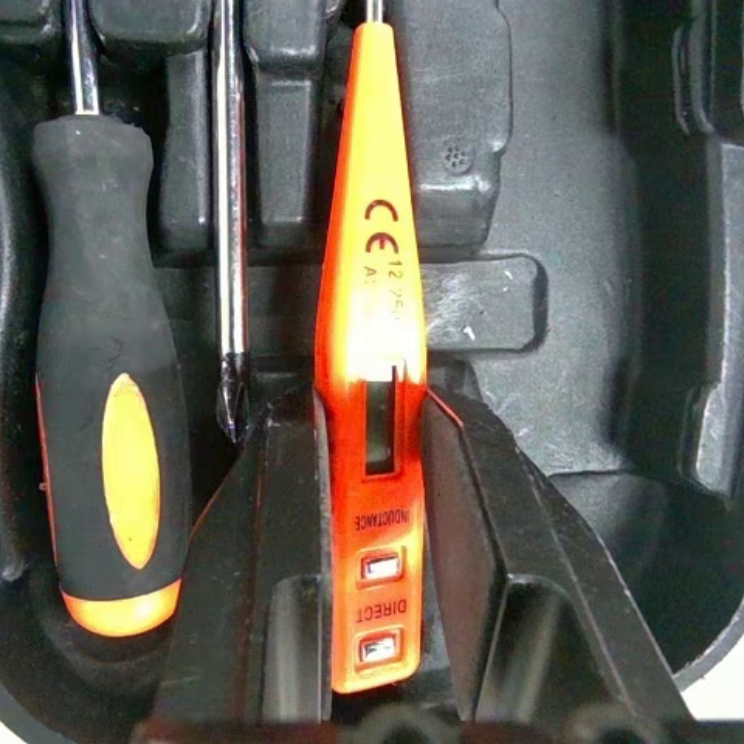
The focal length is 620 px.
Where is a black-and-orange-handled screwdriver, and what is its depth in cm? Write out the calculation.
Pixel: (104, 402)
Endpoints: (41, 324), (164, 311)
Apparent size = √((164 - 41)² + (324 - 311)²) = 124 px
Physical size ≈ 1.8 cm
Distance from the camera = focal length × physical size / apparent size = 620 × 1.8 / 124 = 9.0 cm
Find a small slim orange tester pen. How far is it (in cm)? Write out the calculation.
Pixel: (372, 312)
Endpoints: (313, 347), (427, 347)
Apparent size = 427 - 313 = 114 px
Physical size ≈ 1.7 cm
Distance from the camera = focal length × physical size / apparent size = 620 × 1.7 / 114 = 9.2 cm
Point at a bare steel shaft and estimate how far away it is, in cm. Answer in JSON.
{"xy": [230, 234], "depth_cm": 9.7}
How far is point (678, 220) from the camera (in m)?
0.110
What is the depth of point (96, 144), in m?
0.091
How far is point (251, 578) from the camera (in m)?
0.060
